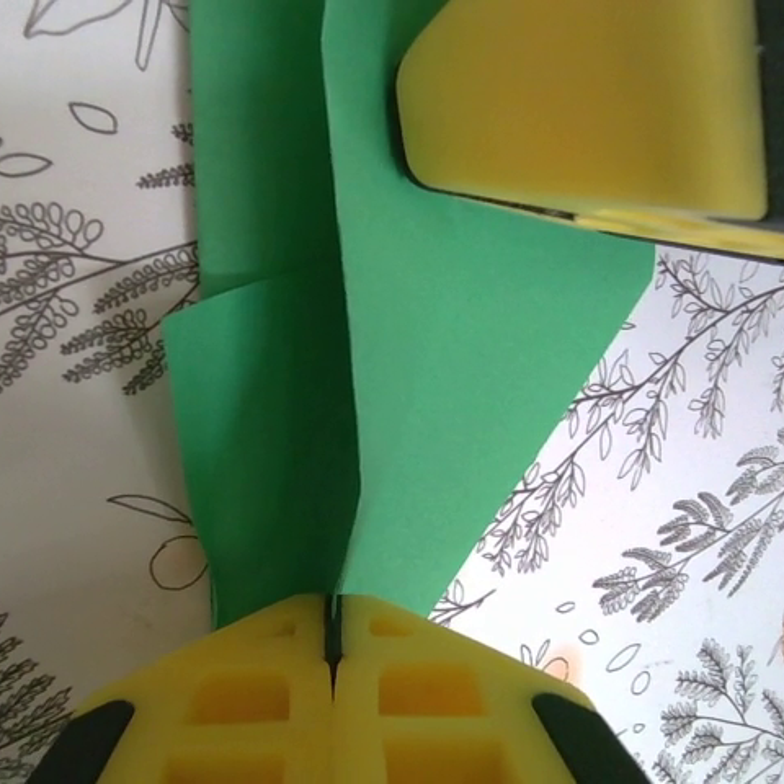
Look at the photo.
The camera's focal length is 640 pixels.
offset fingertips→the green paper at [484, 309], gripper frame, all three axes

Right 0.9 inches, up 1.6 inches, forward 1.1 inches

